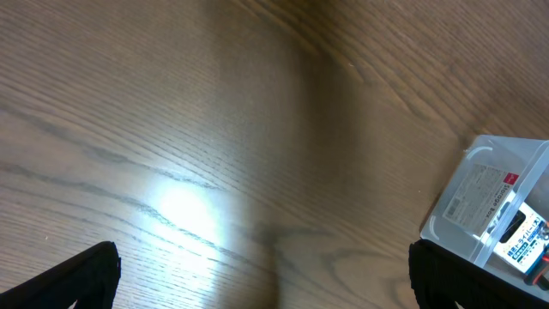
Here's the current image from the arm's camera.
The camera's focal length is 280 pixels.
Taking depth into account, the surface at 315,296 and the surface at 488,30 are 41 cm apart.
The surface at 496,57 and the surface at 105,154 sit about 48 cm from each other.
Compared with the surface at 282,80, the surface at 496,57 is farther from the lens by 5 cm.
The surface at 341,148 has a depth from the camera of 34 cm.
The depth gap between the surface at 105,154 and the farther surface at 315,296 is 9 cm.
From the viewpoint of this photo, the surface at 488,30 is 34 cm away.
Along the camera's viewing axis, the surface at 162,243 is 32 cm out.
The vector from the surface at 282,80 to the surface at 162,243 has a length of 23 cm.
